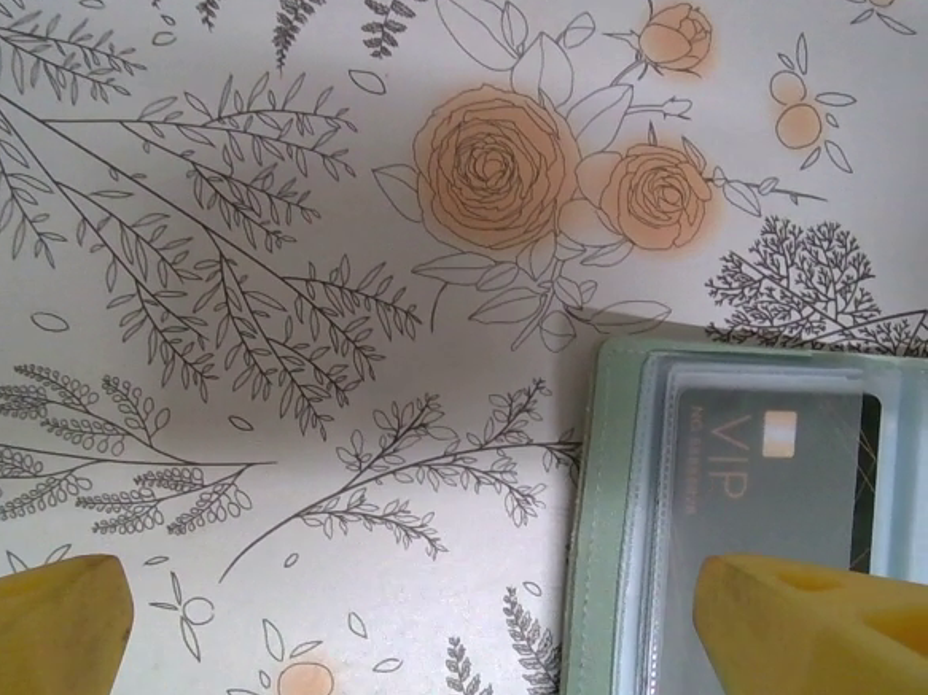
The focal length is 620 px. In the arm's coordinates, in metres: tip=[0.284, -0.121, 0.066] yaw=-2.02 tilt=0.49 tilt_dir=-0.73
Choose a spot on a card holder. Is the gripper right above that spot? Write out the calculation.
Card holder: at (780, 454)
Spot straight below the gripper: (401, 502)
Offset right in the image ≈ 0.089 m
Offset up in the image ≈ 0.009 m
Image right, in the arm's axes = (cos(yaw), sin(yaw)) = (cos(-2.02), sin(-2.02)) = (-0.434, -0.901)
Image up, in the arm's axes = (-sin(yaw), cos(yaw)) = (0.901, -0.434)
Move = offset right · image right + offset up · image up = 0.089 · (-0.434, -0.901) + 0.009 · (0.901, -0.434) = (-0.031, -0.084) m
Goal = tip + move = (0.284, -0.121) + (-0.031, -0.084) = (0.253, -0.205) m
Length of the move = √((-0.031)² + (-0.084)²) = 0.090 m
Lined up (within 0.02 m)? 0.090 ≥ 0.02, so no
